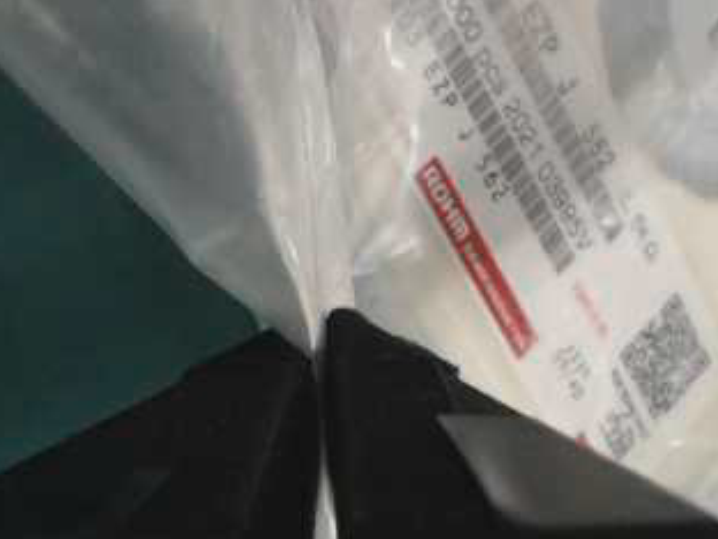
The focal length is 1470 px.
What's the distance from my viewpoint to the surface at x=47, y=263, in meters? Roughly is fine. about 0.15 meters
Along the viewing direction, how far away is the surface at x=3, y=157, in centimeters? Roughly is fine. about 15 centimeters
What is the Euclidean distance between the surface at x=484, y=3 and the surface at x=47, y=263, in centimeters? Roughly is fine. about 6 centimeters
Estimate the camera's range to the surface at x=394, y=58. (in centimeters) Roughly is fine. about 18 centimeters
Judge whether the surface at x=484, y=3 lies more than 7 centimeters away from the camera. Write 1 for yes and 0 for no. 1
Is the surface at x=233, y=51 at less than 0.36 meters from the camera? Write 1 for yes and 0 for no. 1
